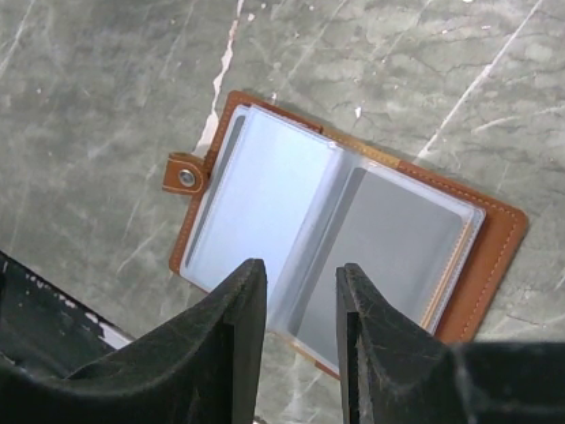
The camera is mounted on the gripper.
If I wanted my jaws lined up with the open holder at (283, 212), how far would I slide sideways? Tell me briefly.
Roughly 15mm left.

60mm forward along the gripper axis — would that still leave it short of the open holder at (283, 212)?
Yes

